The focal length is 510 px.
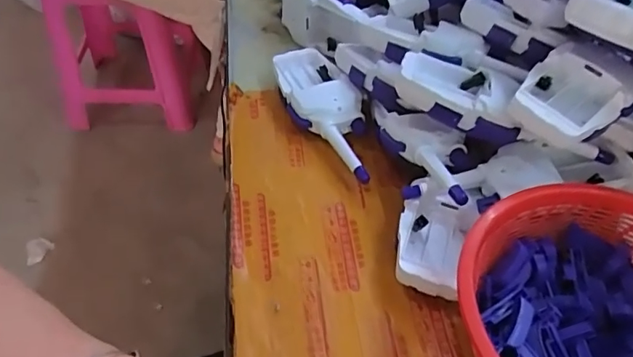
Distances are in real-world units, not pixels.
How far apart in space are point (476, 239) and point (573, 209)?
0.09 m

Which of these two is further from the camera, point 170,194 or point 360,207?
point 170,194

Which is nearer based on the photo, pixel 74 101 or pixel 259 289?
pixel 259 289

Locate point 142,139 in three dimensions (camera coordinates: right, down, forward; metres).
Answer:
(-0.474, -0.107, 1.389)

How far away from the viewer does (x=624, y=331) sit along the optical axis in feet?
1.09

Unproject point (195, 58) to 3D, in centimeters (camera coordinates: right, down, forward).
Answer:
(-35.2, -34.8, 148.3)

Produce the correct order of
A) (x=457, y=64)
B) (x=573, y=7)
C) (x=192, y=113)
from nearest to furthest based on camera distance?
(x=573, y=7) < (x=457, y=64) < (x=192, y=113)

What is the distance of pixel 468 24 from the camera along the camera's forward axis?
455 millimetres

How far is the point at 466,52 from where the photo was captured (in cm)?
41.8

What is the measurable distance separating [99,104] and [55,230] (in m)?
0.37

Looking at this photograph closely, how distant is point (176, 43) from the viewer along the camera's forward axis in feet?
4.88

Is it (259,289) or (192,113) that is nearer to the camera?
(259,289)

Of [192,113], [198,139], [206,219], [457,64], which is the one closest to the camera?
[457,64]

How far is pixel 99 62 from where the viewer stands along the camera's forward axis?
1.75 metres

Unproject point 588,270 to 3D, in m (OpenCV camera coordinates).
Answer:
(0.188, 0.063, 0.355)

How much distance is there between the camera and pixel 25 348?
0.25 meters

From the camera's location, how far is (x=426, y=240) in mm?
381

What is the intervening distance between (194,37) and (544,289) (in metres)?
1.29

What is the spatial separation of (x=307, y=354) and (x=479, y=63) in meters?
0.26

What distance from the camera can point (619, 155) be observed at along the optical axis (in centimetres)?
39.0

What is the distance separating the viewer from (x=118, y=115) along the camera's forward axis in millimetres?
1398

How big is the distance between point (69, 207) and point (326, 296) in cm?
112.5

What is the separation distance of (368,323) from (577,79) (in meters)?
0.23
